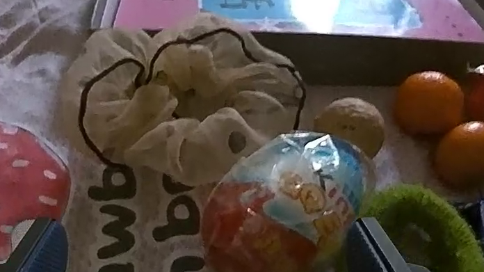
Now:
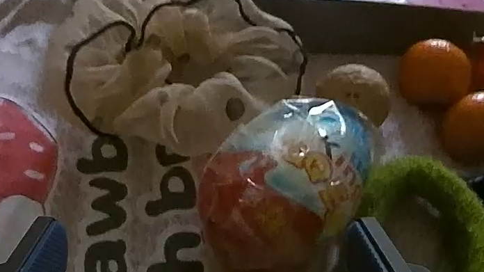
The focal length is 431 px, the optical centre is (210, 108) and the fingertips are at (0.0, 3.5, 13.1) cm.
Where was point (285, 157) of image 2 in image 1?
[282, 188]
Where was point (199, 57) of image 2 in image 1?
[204, 91]
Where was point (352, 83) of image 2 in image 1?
[348, 116]
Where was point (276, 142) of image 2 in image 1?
[274, 175]
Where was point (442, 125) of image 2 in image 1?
[435, 153]
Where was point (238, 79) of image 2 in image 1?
[240, 113]
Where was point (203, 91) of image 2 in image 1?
[207, 125]
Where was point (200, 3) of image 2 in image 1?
[205, 40]
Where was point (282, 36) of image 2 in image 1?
[282, 72]
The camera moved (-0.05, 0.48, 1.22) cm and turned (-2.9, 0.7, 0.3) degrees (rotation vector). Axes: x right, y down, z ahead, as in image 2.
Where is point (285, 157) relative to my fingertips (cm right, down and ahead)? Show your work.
Match in image 1: (282, 188)
Lens distortion: small
With the camera's turn undone = (282, 188) rotated by (2.9, -0.7, -0.3) degrees = (276, 165)
Shift in x = 276 - 285 = -9 px, too small to triangulate
Depth ≈ 13.2 cm
Right of the camera = (x - centre x) × depth / focal length = (285 - 210) × 13.2 / 431 = 2.3 cm
Down from the camera = (y - centre y) × depth / focal length = (157 - 108) × 13.2 / 431 = 1.5 cm
From the fingertips = (right, down, depth) - fingertips = (2.3, 1.5, 13.2) - (0.0, 3.5, 13.1) = (2.3, -2.0, 0.1) cm
Would closing now pinch that exact spot? no
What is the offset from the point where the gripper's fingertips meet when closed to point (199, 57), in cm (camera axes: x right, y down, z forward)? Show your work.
Match in image 1: (204, 91)
Lens distortion: too large to triangulate
Depth ≈ 19.2 cm
Right of the camera = (x - centre x) × depth / focal length = (199 - 210) × 19.2 / 431 = -0.5 cm
Down from the camera = (y - centre y) × depth / focal length = (57 - 108) × 19.2 / 431 = -2.3 cm
From the fingertips = (right, down, depth) - fingertips = (-0.5, -2.3, 19.2) - (0.0, 3.5, 13.1) = (-0.5, -5.8, 6.1) cm
Would closing now pinch that exact spot? no
